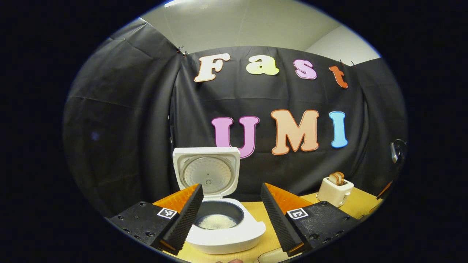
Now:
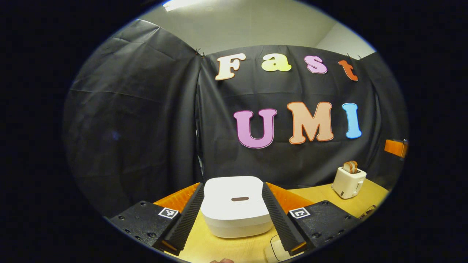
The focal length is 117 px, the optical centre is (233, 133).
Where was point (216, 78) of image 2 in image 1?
[195, 79]
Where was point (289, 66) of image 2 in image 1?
[277, 70]
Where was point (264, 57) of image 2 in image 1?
[250, 59]
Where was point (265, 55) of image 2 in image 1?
[251, 56]
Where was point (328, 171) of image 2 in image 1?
[312, 181]
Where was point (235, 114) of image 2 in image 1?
[213, 121]
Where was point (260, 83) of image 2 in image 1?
[243, 87]
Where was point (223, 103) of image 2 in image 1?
[201, 107]
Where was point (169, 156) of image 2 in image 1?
[142, 167]
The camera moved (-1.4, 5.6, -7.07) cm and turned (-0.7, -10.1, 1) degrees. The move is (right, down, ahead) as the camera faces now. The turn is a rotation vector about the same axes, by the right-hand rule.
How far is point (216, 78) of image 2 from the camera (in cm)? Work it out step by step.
In image 1: (195, 79)
Lens distortion: too large to triangulate
Depth by eye ~ 89.5 cm
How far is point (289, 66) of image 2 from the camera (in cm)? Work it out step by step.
In image 1: (277, 70)
Lens distortion: too large to triangulate
Depth by eye ~ 68.2 cm
